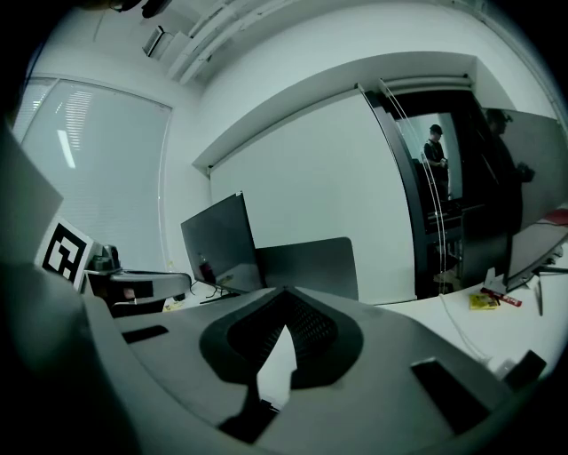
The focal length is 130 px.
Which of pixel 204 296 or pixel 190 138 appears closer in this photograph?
pixel 204 296

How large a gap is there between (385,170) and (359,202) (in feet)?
0.61

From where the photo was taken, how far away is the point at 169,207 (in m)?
0.85

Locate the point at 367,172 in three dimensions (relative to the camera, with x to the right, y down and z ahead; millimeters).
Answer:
(368, -225, 525)

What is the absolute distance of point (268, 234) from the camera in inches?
31.49

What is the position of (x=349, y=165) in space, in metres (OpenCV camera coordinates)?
(0.296, -0.267, 0.563)

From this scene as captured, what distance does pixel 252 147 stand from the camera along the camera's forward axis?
2.790 feet

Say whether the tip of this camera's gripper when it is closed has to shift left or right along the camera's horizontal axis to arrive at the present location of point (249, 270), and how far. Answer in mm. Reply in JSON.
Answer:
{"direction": "left", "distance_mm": 113}

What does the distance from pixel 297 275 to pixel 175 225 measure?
98.2 cm

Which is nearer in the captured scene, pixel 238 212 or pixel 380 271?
pixel 238 212

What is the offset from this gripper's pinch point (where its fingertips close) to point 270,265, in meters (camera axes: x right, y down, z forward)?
(-0.054, 0.118, 0.429)

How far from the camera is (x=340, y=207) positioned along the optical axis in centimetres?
59.3

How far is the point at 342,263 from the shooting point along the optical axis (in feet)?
1.30

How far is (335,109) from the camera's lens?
56.9 cm

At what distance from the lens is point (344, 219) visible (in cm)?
58.5

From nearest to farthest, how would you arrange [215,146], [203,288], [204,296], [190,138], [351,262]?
[351,262], [204,296], [203,288], [215,146], [190,138]

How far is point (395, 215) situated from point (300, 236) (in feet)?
1.50

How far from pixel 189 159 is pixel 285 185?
1000 millimetres

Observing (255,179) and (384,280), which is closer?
(384,280)

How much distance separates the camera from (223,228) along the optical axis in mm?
478

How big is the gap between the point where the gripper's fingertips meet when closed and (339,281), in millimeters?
375

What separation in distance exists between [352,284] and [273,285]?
0.32m

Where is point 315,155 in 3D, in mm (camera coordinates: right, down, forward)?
(155, -349, 638)

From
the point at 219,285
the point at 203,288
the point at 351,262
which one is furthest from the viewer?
the point at 203,288

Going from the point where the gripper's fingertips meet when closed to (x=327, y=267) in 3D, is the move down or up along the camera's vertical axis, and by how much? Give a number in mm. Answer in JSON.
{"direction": "down", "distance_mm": 90}

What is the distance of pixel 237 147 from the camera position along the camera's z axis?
0.93 m

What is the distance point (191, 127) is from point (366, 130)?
1551 millimetres
